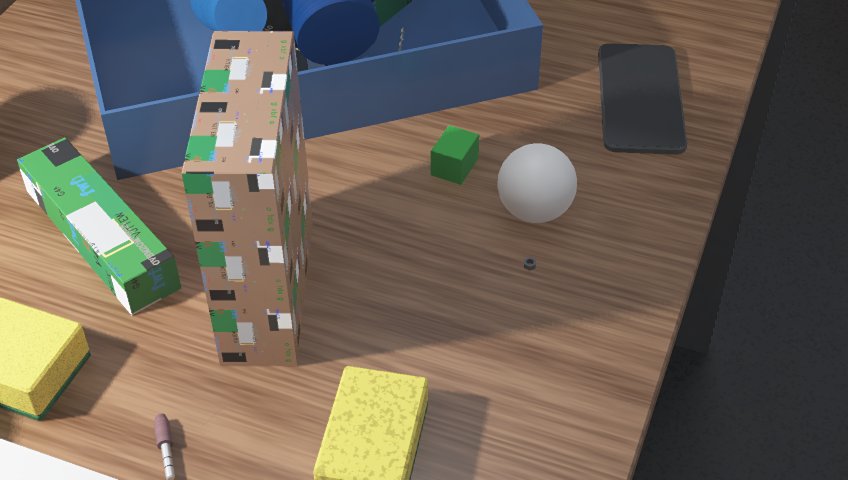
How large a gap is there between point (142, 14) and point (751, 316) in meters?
1.24

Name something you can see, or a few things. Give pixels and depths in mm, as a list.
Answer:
- block (454,154): 1066 mm
- plug (165,443): 884 mm

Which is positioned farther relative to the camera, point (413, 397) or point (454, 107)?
point (454, 107)

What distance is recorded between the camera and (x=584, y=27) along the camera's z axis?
124.4cm

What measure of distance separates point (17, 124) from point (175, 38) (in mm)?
182

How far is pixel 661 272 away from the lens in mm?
1009

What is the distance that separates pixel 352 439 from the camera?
85.7 cm

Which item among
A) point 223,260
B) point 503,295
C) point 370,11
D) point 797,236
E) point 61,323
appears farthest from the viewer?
point 797,236

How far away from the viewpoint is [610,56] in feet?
3.93

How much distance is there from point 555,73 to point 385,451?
0.48 meters

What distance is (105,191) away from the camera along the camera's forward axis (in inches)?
40.29

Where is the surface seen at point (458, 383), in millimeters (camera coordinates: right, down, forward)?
(26, 108, 931)

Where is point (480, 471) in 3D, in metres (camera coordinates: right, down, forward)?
(0.040, 0.165, 0.876)

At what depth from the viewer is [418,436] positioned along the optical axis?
88.3 cm

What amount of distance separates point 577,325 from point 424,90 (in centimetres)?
28.7

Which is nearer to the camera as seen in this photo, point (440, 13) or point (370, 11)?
point (370, 11)

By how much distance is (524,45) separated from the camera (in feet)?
3.71

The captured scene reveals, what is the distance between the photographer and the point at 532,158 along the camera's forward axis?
3.309 feet
